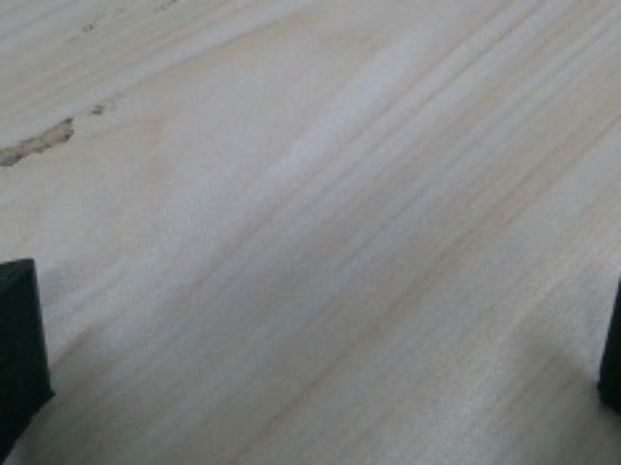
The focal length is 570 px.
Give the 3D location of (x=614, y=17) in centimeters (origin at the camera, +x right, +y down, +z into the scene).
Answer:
(7.2, -5.1, 14.2)

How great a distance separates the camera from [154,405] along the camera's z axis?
93mm

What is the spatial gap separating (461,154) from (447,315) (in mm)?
36

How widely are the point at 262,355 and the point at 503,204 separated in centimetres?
5.6

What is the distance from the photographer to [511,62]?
133 mm

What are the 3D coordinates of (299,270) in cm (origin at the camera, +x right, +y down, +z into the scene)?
(-0.2, 0.7, 10.6)

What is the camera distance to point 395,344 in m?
0.10

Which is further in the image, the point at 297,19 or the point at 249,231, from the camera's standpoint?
the point at 297,19

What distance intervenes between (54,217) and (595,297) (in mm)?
102

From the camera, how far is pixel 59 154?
0.11m

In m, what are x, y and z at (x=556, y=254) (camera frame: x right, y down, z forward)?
(0.046, 0.004, 0.111)

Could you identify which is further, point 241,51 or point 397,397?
point 241,51

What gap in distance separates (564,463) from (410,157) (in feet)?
0.20

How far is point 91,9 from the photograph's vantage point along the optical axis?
0.13 metres

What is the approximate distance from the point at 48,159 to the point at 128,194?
1.9cm

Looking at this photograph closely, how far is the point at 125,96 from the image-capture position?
0.401 feet

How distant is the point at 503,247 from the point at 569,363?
2.3cm

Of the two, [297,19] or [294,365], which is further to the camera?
[297,19]

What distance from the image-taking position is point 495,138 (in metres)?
0.12

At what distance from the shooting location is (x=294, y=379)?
3.80 inches

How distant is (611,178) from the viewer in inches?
4.71
